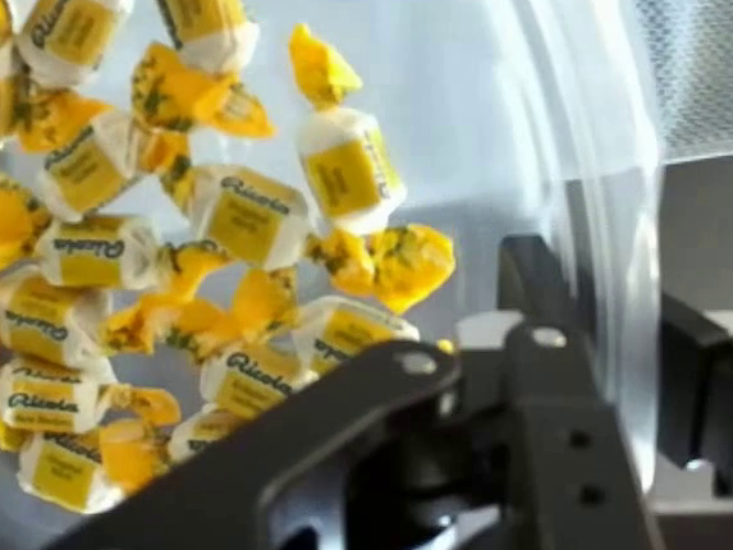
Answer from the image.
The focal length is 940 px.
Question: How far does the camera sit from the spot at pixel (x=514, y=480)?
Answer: 92 mm.

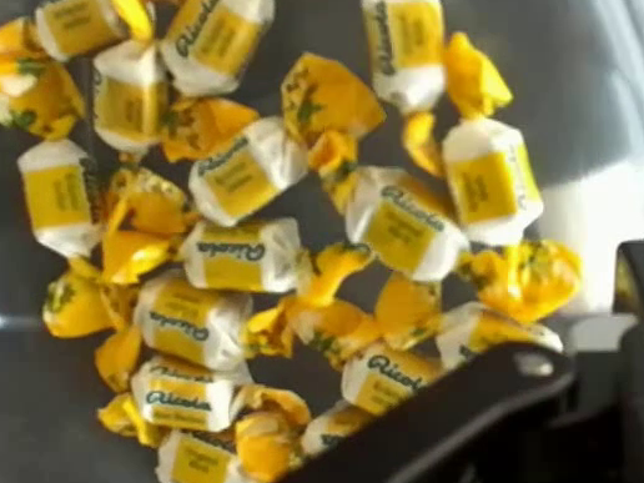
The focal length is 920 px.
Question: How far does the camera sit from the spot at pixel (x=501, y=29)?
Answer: 189 mm.

